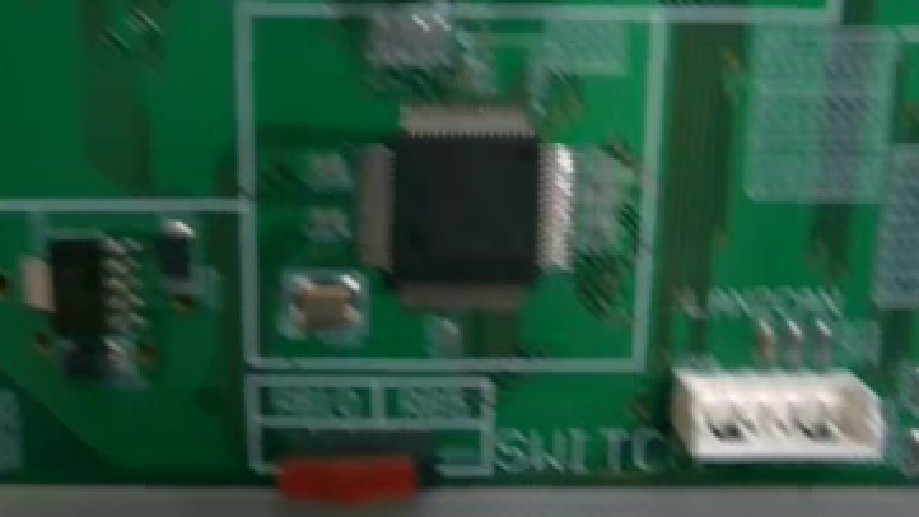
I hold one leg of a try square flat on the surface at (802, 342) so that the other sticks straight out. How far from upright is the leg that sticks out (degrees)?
0°
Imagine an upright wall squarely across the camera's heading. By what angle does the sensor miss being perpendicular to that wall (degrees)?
14°
